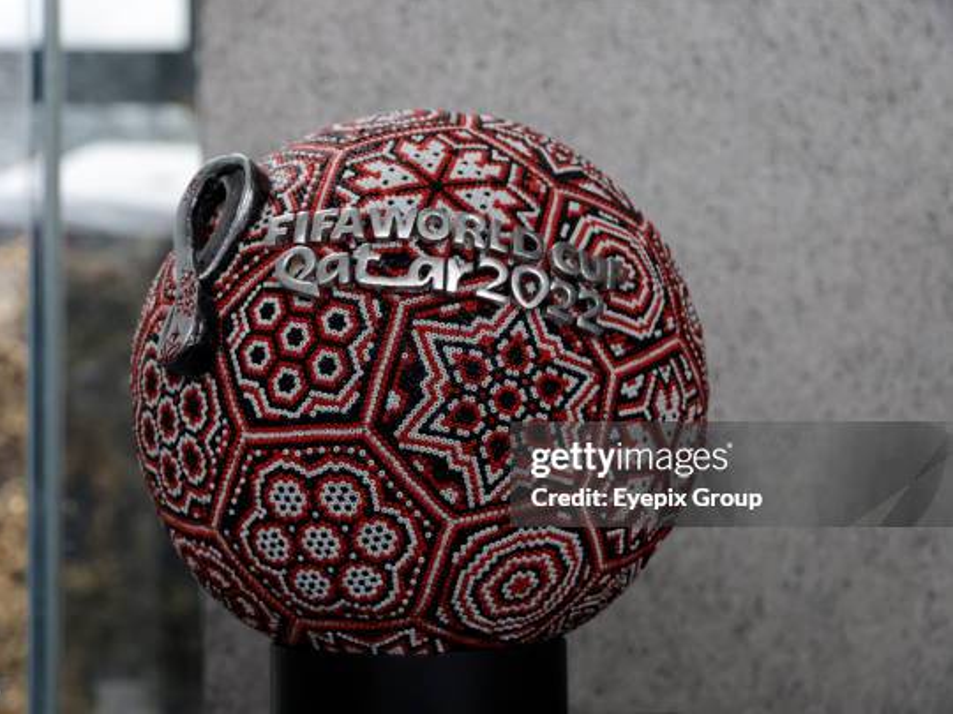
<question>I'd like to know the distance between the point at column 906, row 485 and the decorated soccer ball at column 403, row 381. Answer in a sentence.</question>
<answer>Measured point to point, the point at column 906, row 485 and the decorated soccer ball at column 403, row 381 are 36.6 cm apart.</answer>
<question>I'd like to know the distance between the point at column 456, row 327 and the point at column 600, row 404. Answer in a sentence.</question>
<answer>Measured point to point, the point at column 456, row 327 and the point at column 600, row 404 are 6.5 cm apart.</answer>
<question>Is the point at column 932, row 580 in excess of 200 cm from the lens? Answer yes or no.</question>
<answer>no</answer>
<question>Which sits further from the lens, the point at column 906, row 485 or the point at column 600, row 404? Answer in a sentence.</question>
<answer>Between the point at column 600, row 404 and the point at column 906, row 485, the one lying at greater depth is the point at column 906, row 485.</answer>
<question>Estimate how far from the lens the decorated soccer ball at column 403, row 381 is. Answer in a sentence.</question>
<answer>The camera sees the decorated soccer ball at column 403, row 381 at a depth of 71.4 cm.</answer>
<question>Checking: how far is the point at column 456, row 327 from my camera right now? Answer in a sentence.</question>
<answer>The distance from the camera to the point at column 456, row 327 comes out to 71.7 cm.</answer>
